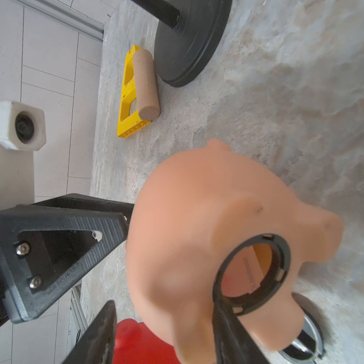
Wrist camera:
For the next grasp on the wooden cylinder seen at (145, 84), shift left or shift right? Should be left.
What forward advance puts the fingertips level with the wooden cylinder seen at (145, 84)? Something like 25.2 centimeters.
